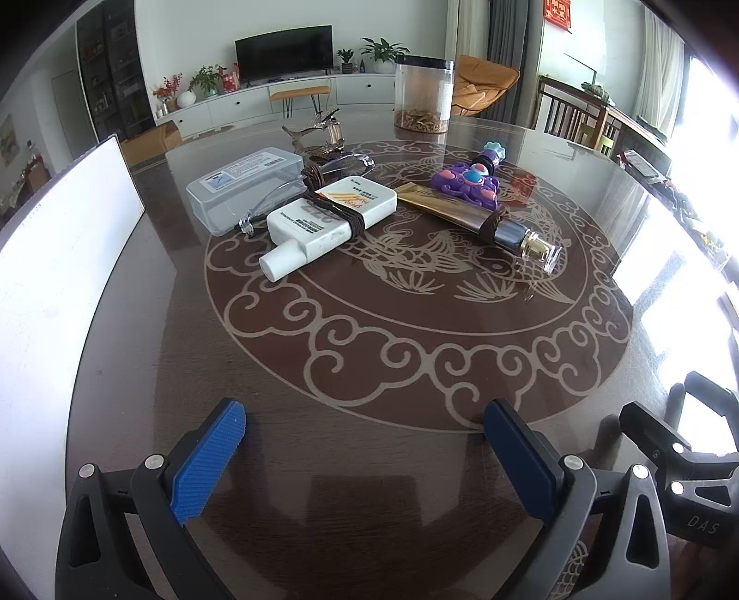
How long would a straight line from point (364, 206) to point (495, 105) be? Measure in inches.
108.9 inches.
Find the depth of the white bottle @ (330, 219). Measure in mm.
173 millimeters.
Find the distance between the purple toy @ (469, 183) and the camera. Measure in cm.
20.2 centimeters.
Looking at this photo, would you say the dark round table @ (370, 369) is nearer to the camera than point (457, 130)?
Yep.
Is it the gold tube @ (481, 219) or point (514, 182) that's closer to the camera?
The gold tube @ (481, 219).
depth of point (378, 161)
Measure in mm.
267 millimeters.
